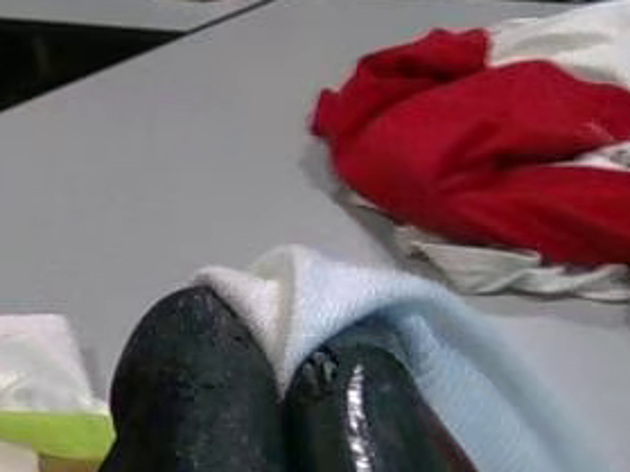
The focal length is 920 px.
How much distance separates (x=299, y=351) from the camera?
0.08 m

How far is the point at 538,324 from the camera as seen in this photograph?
475mm

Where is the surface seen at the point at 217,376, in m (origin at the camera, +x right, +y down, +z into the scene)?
(-0.008, 0.012, 0.075)

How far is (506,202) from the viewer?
50.4 cm

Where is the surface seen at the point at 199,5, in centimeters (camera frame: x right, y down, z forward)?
(-13.9, -27.4, 109.6)

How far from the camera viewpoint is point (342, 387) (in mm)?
75

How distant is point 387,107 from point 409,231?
13.2 cm

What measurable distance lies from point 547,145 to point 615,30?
21.1 cm

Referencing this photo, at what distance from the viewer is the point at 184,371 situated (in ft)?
0.25

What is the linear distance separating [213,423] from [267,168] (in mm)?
603

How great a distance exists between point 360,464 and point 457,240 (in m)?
0.46

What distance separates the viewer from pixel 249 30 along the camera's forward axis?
988 millimetres

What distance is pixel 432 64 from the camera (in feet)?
2.18

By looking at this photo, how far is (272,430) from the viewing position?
0.234ft

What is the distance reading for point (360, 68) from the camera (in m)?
0.65

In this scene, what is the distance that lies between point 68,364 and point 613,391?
24.8 cm

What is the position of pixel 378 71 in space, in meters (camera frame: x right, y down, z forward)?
(0.042, -0.113, 0.651)
